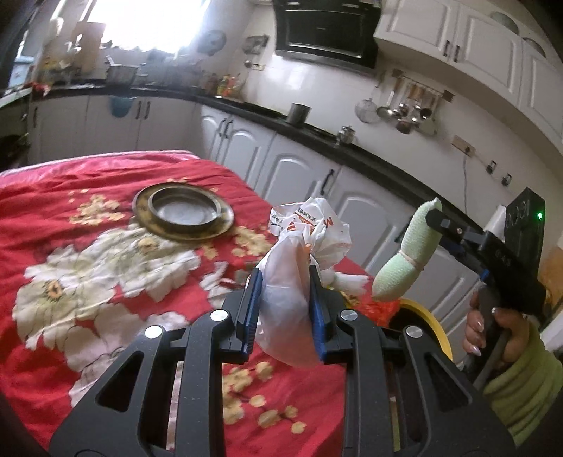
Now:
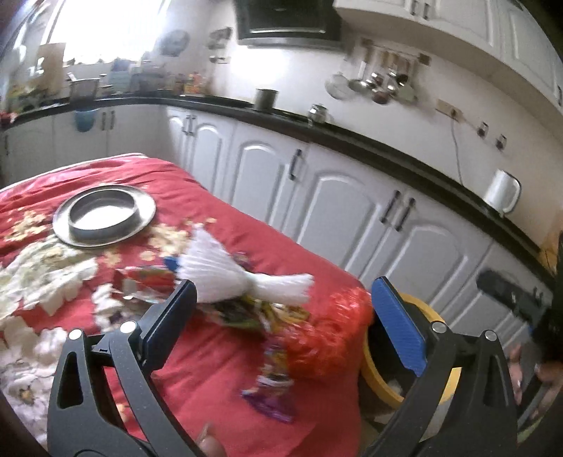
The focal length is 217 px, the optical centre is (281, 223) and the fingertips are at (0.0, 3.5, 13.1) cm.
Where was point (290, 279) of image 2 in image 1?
[354, 277]
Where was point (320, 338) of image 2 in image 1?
[374, 314]
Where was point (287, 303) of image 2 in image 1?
[350, 293]
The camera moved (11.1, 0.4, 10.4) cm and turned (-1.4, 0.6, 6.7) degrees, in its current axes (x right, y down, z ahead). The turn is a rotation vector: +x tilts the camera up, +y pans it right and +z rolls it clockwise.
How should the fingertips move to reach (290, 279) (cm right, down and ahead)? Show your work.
Same point in image 1: (354, 277)
Lens distortion: too large to triangulate
Estimated depth ≈ 21.9 cm
Right of the camera = (x - centre x) · depth / focal length = (290 - 281) · 21.9 / 217 = 0.9 cm
Down from the camera = (y - centre y) · depth / focal length = (279 - 223) · 21.9 / 217 = 5.7 cm
Offset = (right, down, depth) - fingertips = (0.9, 5.7, 21.9) - (0.0, 3.5, 13.1) = (0.9, 2.2, 8.8) cm
Between the fingers? no
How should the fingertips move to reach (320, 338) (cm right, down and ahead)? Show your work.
Same point in image 1: (374, 314)
Lens distortion: too large to triangulate
Estimated depth ≈ 17.5 cm
Right of the camera ≈ 3.5 cm
Down from the camera ≈ 10.5 cm
Offset = (right, down, depth) - fingertips = (3.5, 10.5, 17.5) - (0.0, 3.5, 13.1) = (3.5, 7.0, 4.4) cm
Between the fingers? no
